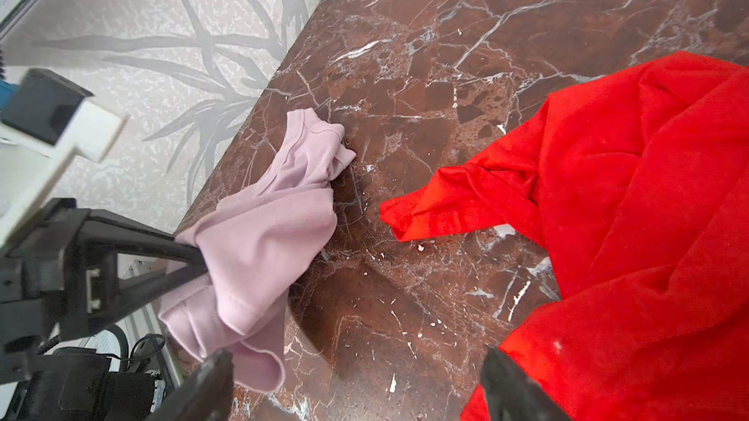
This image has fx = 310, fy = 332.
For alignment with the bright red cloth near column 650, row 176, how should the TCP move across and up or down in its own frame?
19.4 cm right and 0.1 cm up.
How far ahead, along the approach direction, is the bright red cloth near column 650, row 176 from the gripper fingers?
11.8 cm.
